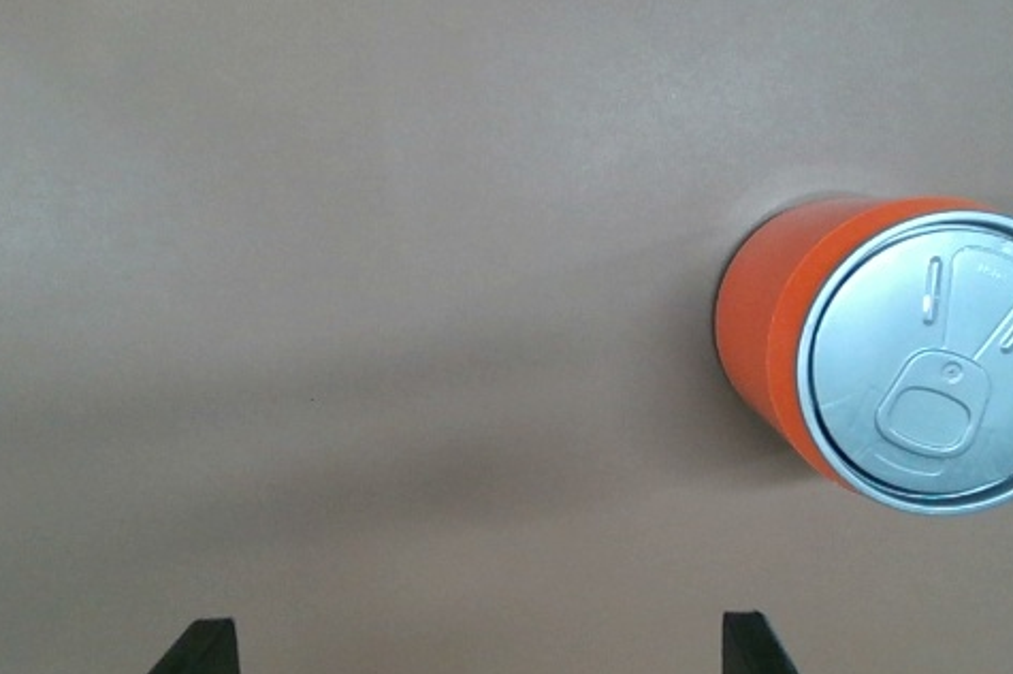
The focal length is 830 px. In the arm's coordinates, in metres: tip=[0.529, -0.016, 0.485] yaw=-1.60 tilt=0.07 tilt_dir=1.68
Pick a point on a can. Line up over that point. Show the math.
Can: pixel (918, 340)
Where the gripper would land: (560, 323)
Gap right in the image ≈ 0.198 m
Gap up in the image ≈ 0.015 m, ignoring height (the point only appears below the landing spot because of the viewpoint)
Image right, in the arm's axes = (cos(yaw), sin(yaw)) = (cos(-1.60), sin(-1.60)) = (-0.029, -1.000)
Image up, in the arm's axes = (-sin(yaw), cos(yaw)) = (1.000, -0.029)
Move = gap right × image right + gap up × image up = 0.198 × (-0.029, -1.000) + 0.015 × (1.000, -0.029) = (0.009, -0.198) m
New position = tip + move = (0.529, -0.016) + (0.009, -0.198) = (0.538, -0.214) m
Length of the move = √(0.009² + (-0.198)²) = 0.198 m
Already lined up (within 0.02 m)? 0.198 ≥ 0.02, so no
